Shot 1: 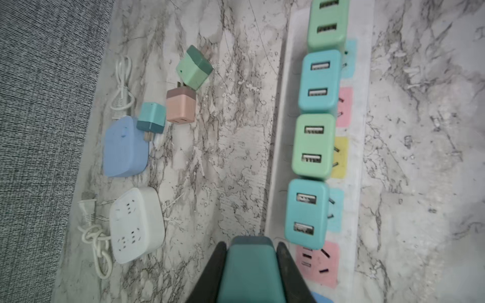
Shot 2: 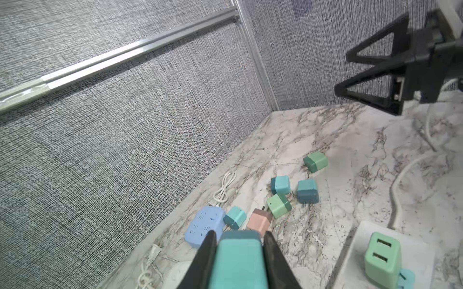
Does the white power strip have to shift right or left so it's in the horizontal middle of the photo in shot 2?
left
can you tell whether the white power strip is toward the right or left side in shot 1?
left
